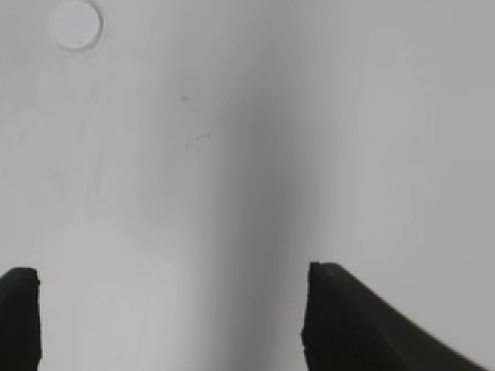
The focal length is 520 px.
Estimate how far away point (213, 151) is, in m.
0.394
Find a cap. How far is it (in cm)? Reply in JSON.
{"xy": [75, 24], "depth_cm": 40.0}
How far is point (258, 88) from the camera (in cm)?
39.6
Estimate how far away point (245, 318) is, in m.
0.389
